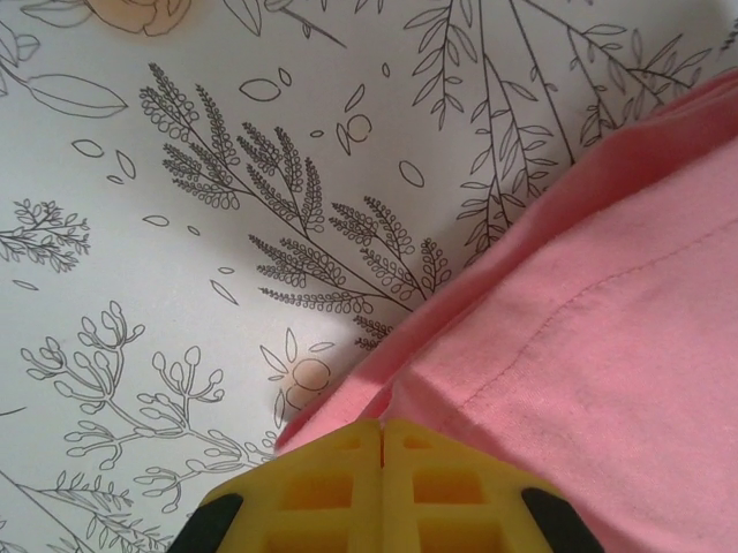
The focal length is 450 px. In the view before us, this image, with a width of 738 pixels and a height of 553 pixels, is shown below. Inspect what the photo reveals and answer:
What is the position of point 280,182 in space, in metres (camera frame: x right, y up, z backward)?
(-0.022, 0.023, -0.108)

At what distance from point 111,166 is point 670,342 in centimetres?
15.0

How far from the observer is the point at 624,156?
105 mm

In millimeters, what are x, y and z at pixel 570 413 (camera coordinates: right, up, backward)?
(56, -38, -126)

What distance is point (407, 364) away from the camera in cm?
11.8

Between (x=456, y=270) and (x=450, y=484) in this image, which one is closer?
(x=450, y=484)

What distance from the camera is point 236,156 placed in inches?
4.15

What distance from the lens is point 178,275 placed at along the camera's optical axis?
0.376ft

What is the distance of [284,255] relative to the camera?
114mm

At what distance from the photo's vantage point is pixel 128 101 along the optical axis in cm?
10.0

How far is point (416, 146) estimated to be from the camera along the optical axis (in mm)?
107

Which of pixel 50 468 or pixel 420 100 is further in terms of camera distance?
pixel 50 468

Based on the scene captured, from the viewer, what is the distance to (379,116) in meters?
0.104

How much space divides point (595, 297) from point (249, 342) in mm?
92

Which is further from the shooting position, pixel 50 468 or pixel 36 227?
pixel 50 468

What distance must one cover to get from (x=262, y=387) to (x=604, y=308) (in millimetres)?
95

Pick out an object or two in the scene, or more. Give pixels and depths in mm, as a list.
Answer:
- pink cloth (600, 346): 120 mm

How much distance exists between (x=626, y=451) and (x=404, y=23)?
0.131 m
